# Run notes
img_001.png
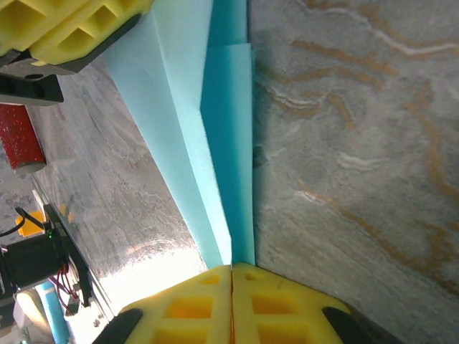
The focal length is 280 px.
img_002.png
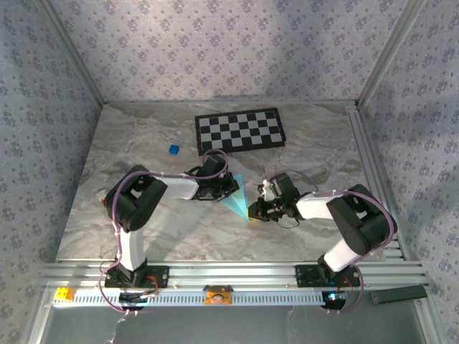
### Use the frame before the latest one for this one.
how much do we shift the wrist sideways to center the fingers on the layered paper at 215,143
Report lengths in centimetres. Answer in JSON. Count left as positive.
{"left_cm": 0.6}

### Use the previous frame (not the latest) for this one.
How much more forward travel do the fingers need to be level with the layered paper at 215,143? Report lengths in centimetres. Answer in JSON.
{"estimate_cm": 1.1}

